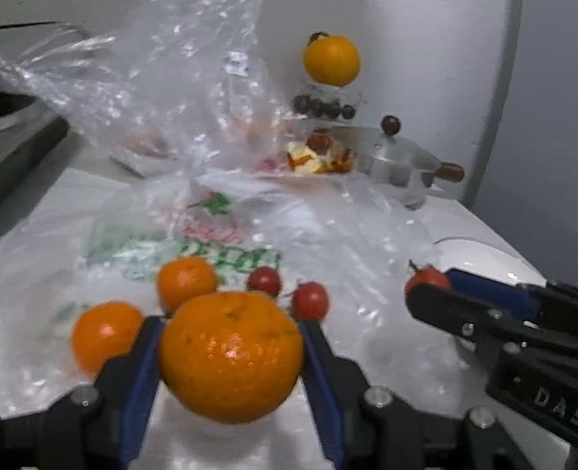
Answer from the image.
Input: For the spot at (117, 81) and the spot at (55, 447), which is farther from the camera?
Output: the spot at (117, 81)
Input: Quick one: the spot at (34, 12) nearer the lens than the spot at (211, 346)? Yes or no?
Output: no
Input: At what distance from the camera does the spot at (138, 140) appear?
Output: 14 in
